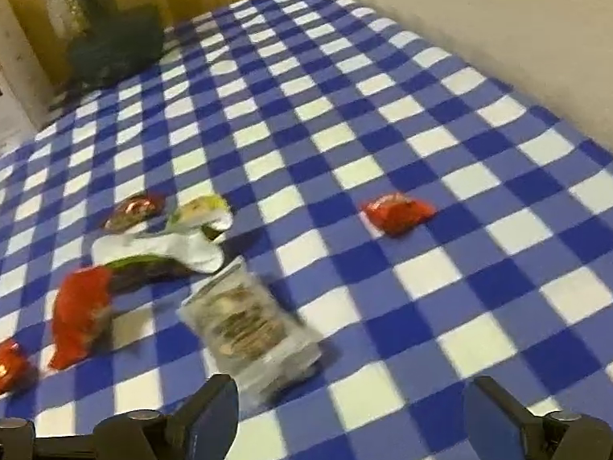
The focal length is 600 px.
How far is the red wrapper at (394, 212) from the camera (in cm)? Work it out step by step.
True size ≈ 2.8 cm
Endpoints: (374, 225), (416, 199)
Size in the image = sqrt((416 - 374)^2 + (225 - 199)^2) = 49 px
Distance = focal length * true size / size in the image = 600 * 2.8 / 49 = 34.3 cm
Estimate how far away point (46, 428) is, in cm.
29.4
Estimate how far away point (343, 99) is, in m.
0.486
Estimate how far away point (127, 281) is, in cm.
37.6
